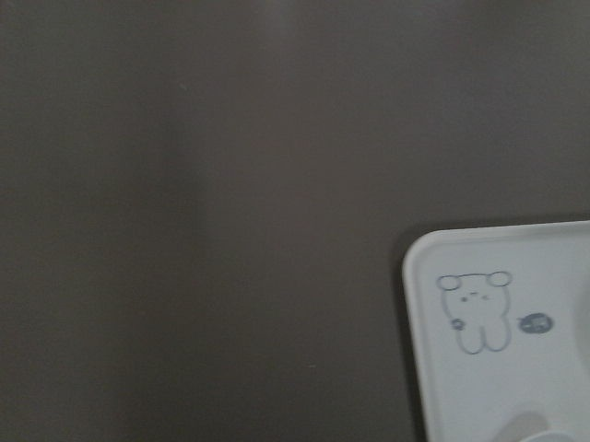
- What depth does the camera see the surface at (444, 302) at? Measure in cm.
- About 34.3 centimeters.
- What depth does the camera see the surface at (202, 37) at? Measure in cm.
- About 36.7 centimeters.
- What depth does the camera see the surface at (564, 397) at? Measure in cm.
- About 34.1 centimeters.
